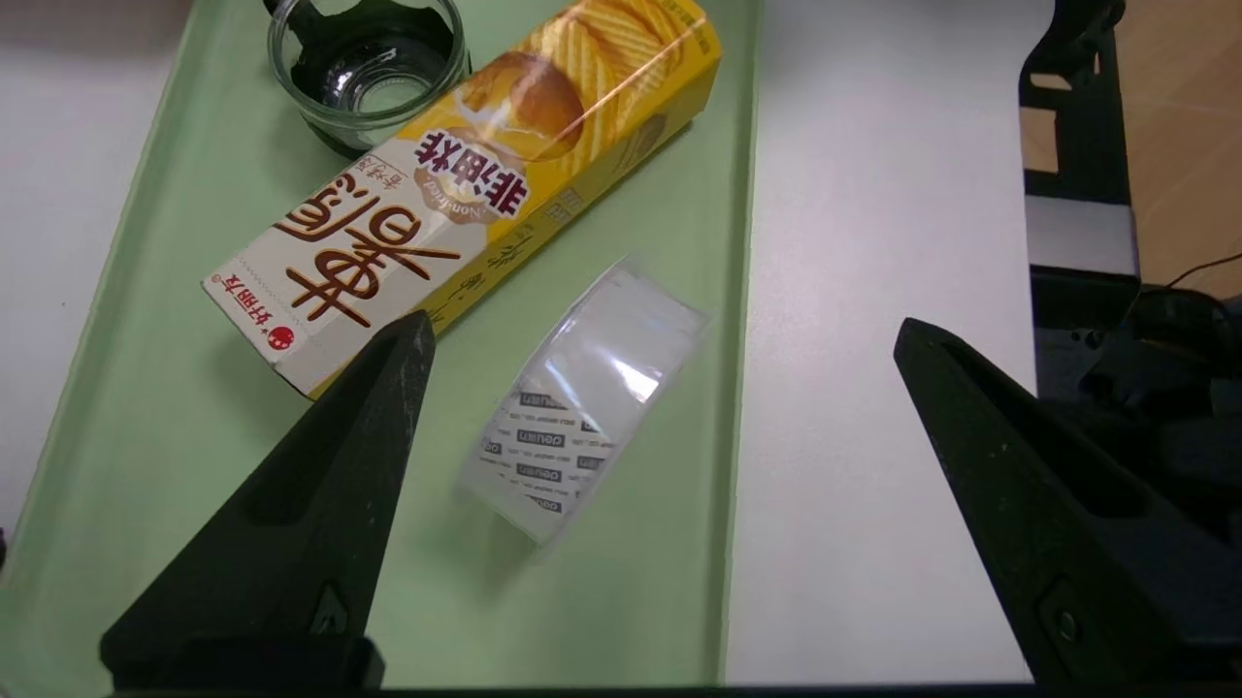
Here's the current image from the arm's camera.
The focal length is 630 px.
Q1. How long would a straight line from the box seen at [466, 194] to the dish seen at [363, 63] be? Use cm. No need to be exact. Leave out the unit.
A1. 12

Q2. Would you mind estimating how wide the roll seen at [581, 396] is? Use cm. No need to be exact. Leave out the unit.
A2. 4

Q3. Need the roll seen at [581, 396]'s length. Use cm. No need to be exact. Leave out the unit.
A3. 8

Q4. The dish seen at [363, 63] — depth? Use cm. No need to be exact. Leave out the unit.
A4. 28

